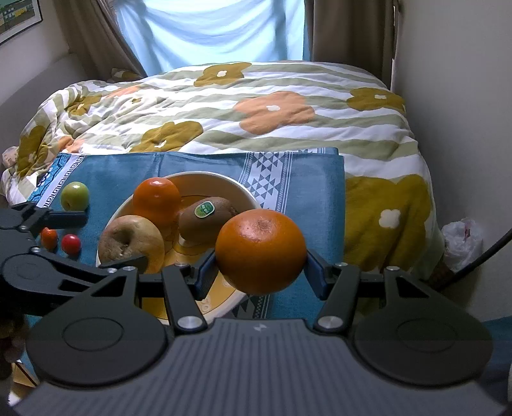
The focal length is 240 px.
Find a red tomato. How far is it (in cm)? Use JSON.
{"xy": [72, 244], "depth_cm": 25.7}
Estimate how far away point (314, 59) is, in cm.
119.2
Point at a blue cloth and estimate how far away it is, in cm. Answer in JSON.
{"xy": [169, 35], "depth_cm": 127.6}
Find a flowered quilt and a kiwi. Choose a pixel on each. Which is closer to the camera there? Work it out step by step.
Flowered quilt: pixel (239, 106), depth: about 82.8 cm
Kiwi: pixel (198, 230), depth: about 23.7 cm
Compare the depths: 23.7 < 82.8
Answer: kiwi
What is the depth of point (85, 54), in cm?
121.2
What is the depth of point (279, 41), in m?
1.272
